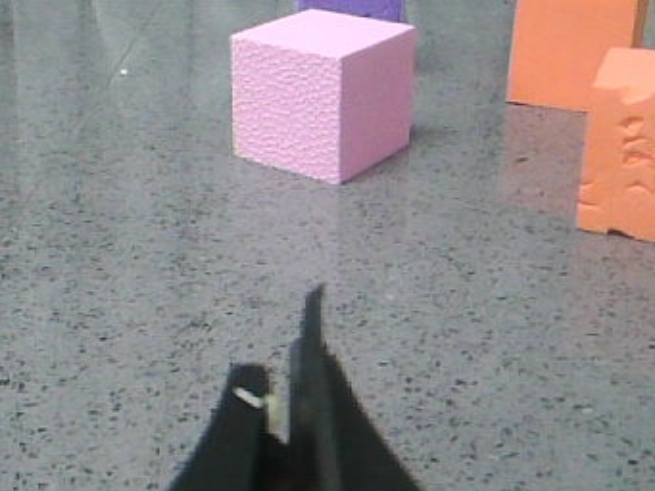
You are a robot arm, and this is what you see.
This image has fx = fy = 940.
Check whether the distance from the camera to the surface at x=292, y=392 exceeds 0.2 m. No.
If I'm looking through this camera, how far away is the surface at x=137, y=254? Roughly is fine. 36 cm.
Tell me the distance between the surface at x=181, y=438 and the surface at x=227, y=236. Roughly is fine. 12 cm.
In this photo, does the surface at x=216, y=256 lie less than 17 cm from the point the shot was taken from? No.
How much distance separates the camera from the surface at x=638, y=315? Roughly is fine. 32 cm.
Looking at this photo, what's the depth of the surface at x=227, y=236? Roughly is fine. 37 cm.
